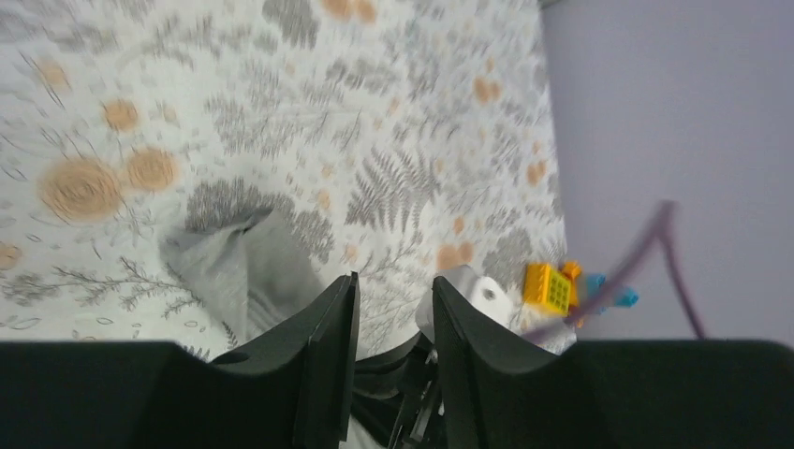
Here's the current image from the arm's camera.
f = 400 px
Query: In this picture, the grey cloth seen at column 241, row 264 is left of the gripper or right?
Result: Left
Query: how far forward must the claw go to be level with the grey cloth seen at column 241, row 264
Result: Approximately 77 mm
